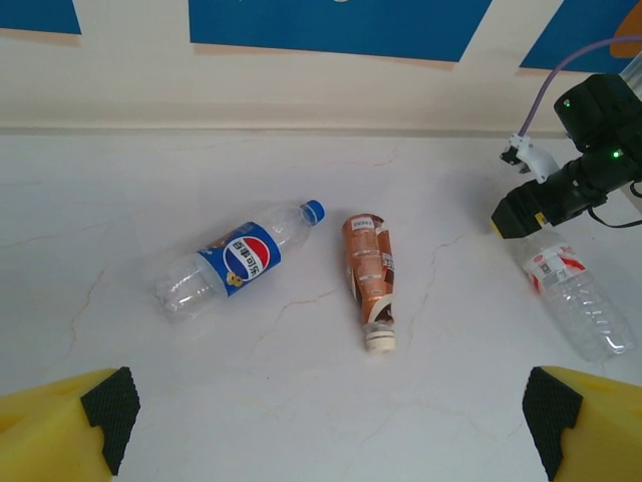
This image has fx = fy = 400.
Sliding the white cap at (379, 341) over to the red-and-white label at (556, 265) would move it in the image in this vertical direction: up.
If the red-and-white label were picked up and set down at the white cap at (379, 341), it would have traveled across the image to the left.
